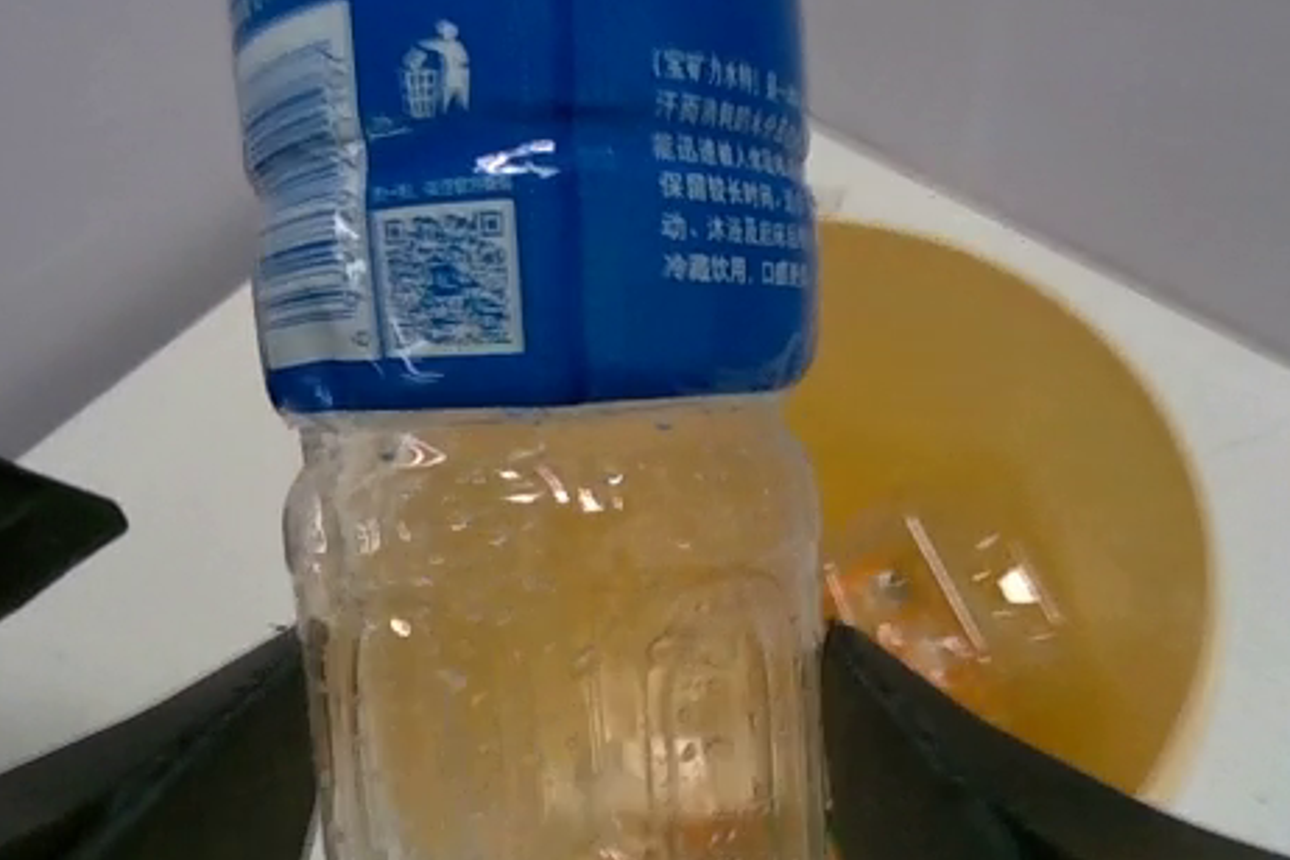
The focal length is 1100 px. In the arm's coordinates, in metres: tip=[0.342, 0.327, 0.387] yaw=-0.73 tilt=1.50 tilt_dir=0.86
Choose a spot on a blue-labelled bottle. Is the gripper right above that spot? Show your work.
Blue-labelled bottle: at (520, 54)
Going straight down, the gripper lands at: (577, 646)
Offset right in the image ≈ 0.010 m (measured in the arm's xy plane; from this camera angle, the point appears left of the landing spot)
Offset up in the image ≈ 0.020 m
Image right, in the arm's axes = (cos(yaw), sin(yaw)) = (cos(-0.73), sin(-0.73)) = (0.745, -0.667)
Image up, in the arm's axes = (-sin(yaw), cos(yaw)) = (0.667, 0.745)
Move = offset right × image right + offset up × image up = 0.010 × (0.745, -0.667) + 0.020 × (0.667, 0.745) = (0.021, 0.008) m
New position = tip + move = (0.342, 0.327) + (0.021, 0.008) = (0.363, 0.335) m
Length of the move = √(0.021² + 0.008²) = 0.022 m
Lined up (within 0.02 m)? 0.022 ≥ 0.02, so no
